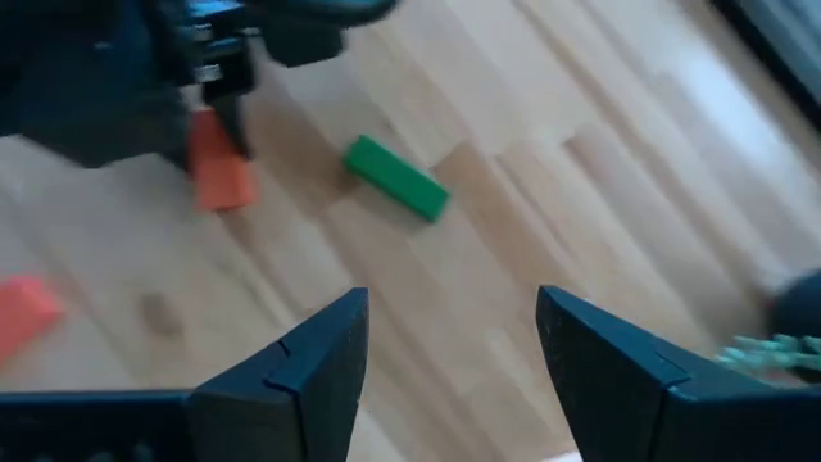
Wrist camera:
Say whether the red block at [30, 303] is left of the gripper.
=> yes
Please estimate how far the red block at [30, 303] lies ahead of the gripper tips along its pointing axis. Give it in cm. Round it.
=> 11 centimetres
